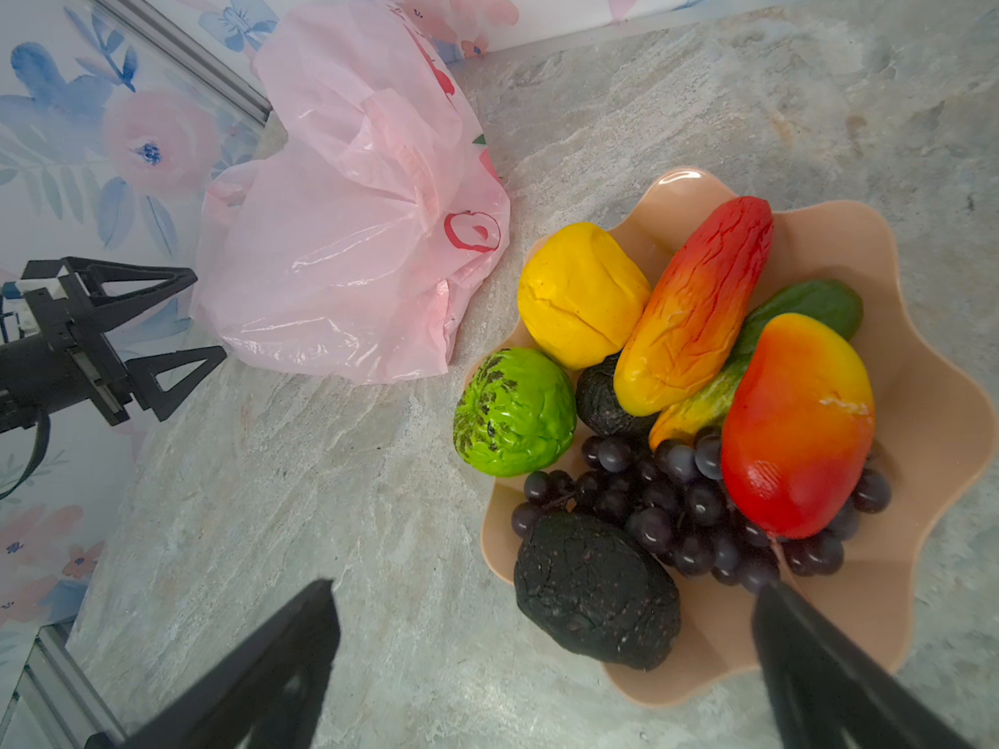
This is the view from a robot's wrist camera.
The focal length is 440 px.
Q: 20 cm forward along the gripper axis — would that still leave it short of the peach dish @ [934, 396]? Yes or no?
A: no
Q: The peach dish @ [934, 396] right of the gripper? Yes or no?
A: yes
